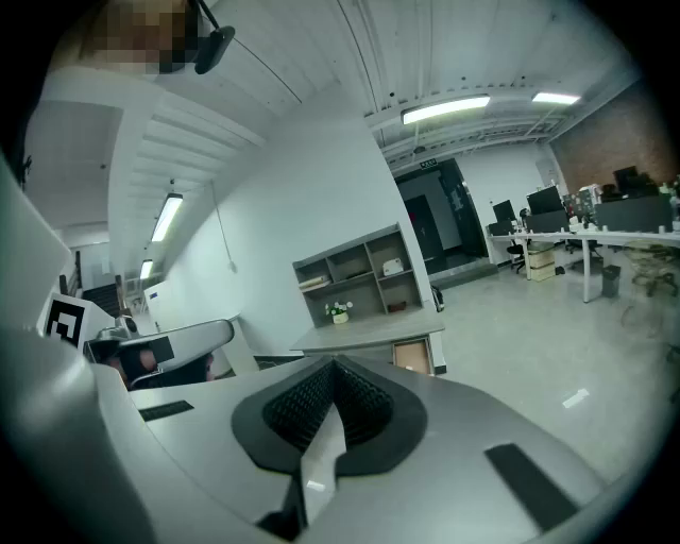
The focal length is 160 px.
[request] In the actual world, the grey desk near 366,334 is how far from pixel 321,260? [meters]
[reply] 0.639 m
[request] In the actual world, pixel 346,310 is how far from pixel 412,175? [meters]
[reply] 3.582 m
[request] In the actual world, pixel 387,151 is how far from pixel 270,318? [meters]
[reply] 2.958 m
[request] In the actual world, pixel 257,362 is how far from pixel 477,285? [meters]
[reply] 3.743 m
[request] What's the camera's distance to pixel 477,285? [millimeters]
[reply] 2376 mm
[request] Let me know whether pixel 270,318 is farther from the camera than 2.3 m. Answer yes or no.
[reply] no
